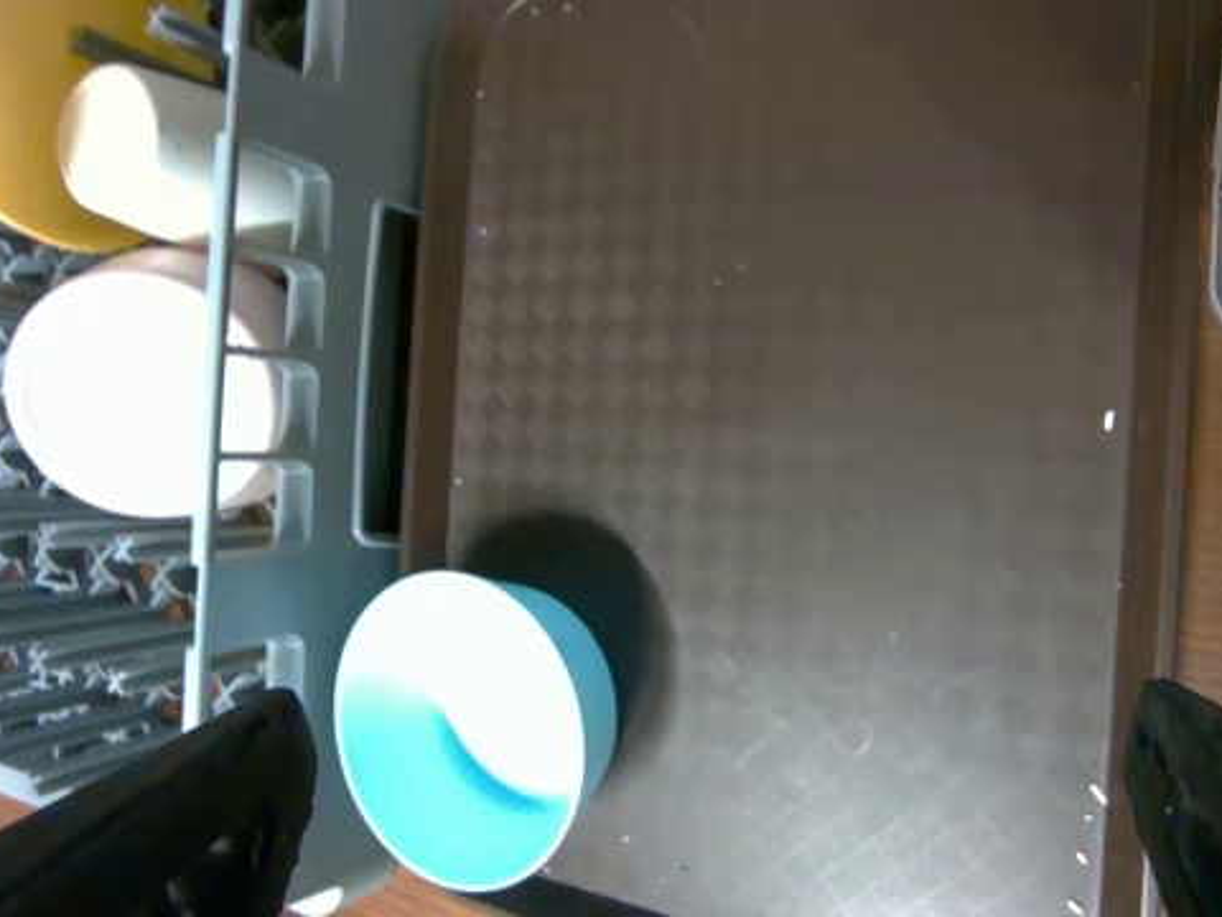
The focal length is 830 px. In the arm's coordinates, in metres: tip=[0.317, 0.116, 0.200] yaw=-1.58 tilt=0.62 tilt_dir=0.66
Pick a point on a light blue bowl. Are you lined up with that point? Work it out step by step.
Light blue bowl: pixel (474, 683)
Where the gripper would land if lowered straight down: (950, 585)
Error right in the picture ≈ -0.203 m
Error up in the picture ≈ -0.053 m
Picture right, in the arm's axes = (cos(yaw), sin(yaw)) = (cos(-1.58), sin(-1.58)) = (-0.009, -1.000)
Picture up, in the arm's axes = (-sin(yaw), cos(yaw)) = (1.000, -0.009)
Move = error right × picture right + error up × picture up = -0.203 × (-0.009, -1.000) + (-0.053) × (1.000, -0.009) = (-0.051, 0.203) m
New position = tip + move = (0.317, 0.116) + (-0.051, 0.203) = (0.266, 0.319) m
Distance to move = √((-0.051)² + 0.203²) = 0.209 m
Lined up (within 0.02 m)? 0.209 ≥ 0.02, so no
